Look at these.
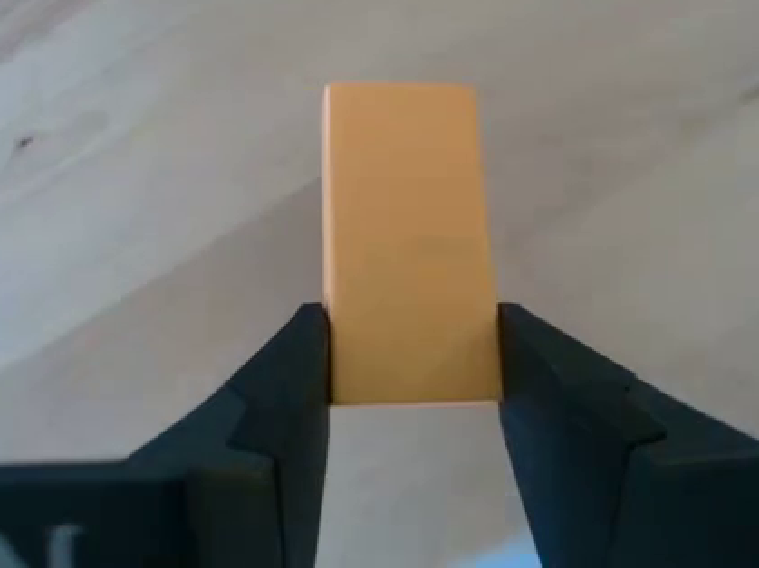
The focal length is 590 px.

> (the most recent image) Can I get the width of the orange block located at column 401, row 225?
3.0 cm
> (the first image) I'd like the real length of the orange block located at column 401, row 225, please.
5.9 cm
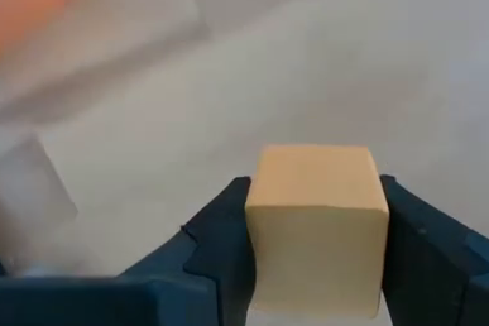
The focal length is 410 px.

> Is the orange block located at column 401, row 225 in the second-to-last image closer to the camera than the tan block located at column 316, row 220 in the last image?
no
